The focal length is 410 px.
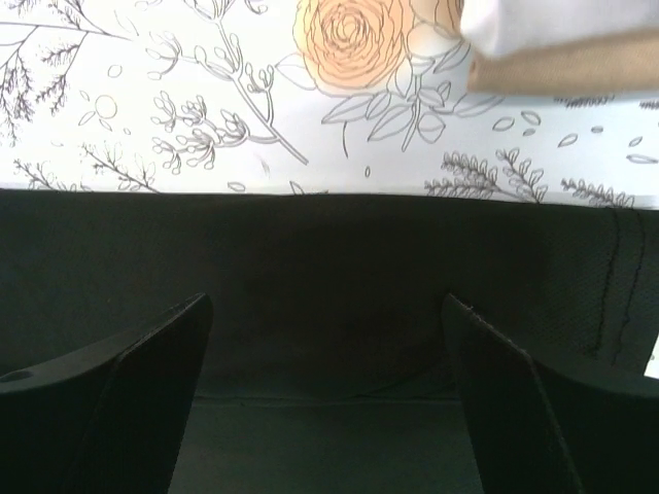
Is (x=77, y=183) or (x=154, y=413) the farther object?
(x=77, y=183)

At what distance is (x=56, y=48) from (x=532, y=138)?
0.175 m

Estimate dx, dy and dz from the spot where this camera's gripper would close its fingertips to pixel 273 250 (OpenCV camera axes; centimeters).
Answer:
(-2.0, -1.9, 0.6)

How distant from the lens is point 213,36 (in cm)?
14.0

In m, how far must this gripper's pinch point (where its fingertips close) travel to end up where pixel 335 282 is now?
0.010

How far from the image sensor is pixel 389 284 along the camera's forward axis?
152 mm

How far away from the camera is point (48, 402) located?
2.53 inches

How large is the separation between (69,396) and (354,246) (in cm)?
10.1

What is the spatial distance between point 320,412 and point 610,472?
0.122m

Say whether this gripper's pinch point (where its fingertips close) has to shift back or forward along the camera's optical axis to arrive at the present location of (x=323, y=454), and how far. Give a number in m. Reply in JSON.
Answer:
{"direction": "forward", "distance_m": 0.027}

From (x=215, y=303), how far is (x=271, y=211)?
45 mm

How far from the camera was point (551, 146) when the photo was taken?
13.3 centimetres

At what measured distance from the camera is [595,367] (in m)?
0.083

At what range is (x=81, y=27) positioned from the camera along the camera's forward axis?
0.146m

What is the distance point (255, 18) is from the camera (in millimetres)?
136

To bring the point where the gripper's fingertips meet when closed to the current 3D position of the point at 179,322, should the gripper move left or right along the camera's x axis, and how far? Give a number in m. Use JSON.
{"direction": "left", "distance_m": 0.043}

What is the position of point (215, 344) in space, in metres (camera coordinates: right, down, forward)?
(-0.048, 0.039, 0.169)

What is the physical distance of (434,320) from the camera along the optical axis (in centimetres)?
15.3

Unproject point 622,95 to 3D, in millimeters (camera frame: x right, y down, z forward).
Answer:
(92, -49, 126)

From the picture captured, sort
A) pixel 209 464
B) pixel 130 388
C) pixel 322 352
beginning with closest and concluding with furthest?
1. pixel 130 388
2. pixel 322 352
3. pixel 209 464

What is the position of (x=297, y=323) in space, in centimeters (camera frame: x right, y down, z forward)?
(-1.3, 2.9, 16.1)

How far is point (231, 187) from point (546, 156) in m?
0.112

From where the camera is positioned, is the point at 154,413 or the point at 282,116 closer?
the point at 154,413

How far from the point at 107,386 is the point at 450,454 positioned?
0.460 feet

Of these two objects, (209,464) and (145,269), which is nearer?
(145,269)

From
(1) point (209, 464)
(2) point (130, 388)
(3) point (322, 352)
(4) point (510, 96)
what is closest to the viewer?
(2) point (130, 388)

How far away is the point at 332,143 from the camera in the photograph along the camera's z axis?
0.143m
